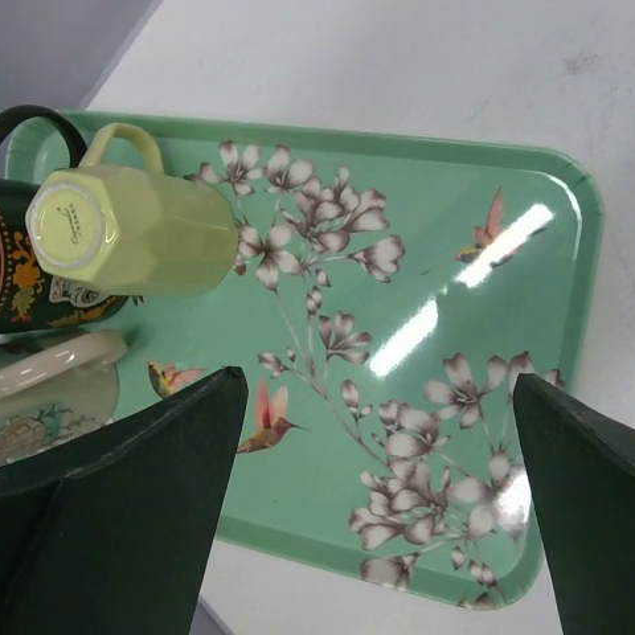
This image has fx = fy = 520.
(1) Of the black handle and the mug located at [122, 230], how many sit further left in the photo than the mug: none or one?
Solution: One.
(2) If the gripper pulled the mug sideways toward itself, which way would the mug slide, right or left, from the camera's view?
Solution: Right.
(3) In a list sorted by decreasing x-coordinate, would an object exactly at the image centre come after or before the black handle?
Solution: Before.
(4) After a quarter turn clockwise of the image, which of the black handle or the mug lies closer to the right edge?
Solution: The black handle.
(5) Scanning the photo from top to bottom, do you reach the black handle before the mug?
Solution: Yes.
